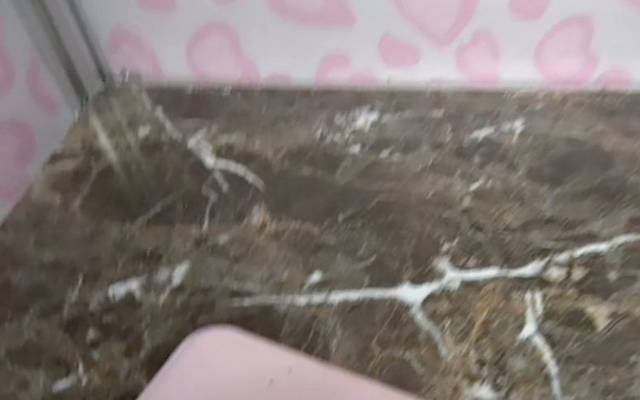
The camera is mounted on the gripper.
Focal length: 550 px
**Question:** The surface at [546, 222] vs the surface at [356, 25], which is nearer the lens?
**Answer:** the surface at [546, 222]

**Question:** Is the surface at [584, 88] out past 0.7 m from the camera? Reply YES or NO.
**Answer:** NO

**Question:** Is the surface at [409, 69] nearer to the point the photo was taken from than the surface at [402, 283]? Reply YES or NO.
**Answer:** NO

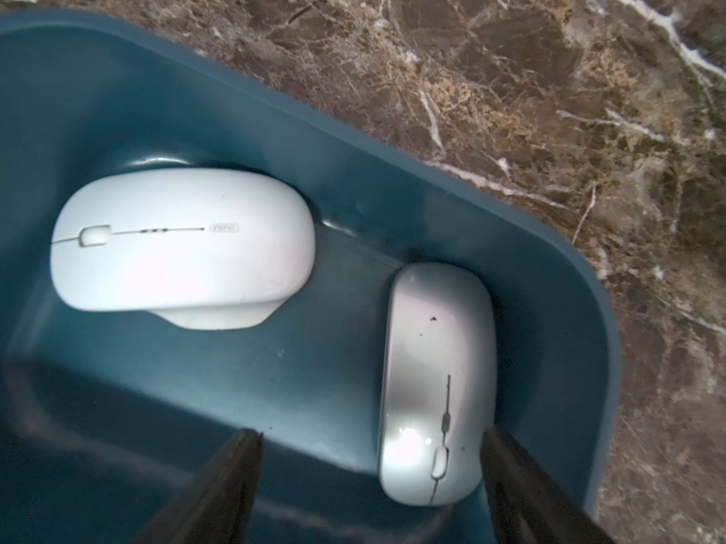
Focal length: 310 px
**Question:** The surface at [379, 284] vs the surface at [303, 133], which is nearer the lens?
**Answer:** the surface at [303, 133]

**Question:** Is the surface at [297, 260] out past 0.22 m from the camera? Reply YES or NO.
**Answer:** NO

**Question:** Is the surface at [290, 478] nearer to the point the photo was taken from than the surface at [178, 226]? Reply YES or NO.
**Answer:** NO

